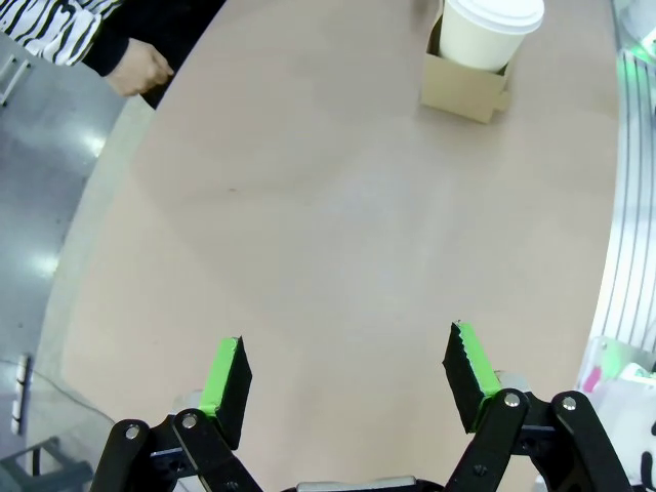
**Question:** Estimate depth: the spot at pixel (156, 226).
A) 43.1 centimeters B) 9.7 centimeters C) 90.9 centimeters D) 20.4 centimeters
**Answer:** A

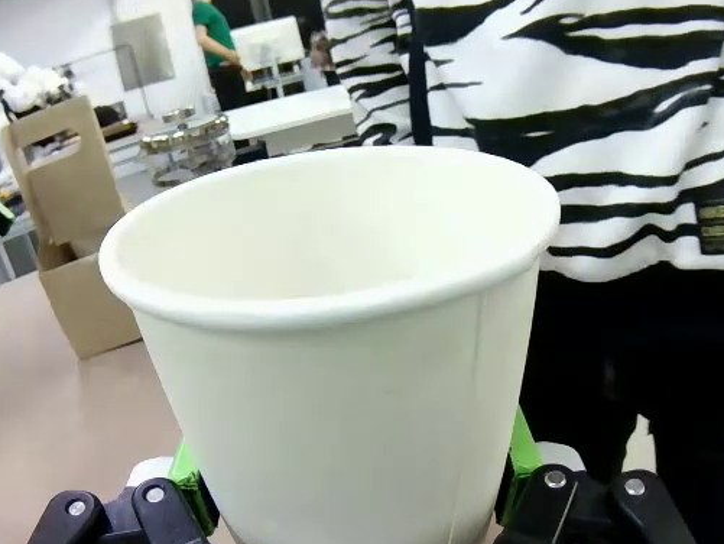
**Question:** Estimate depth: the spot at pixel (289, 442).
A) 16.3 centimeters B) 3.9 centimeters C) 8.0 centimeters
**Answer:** C

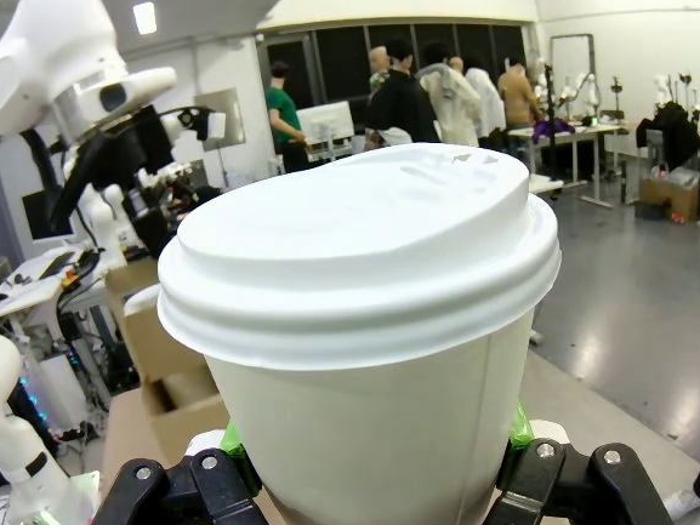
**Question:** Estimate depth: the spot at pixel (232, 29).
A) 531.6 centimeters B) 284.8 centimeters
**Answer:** A

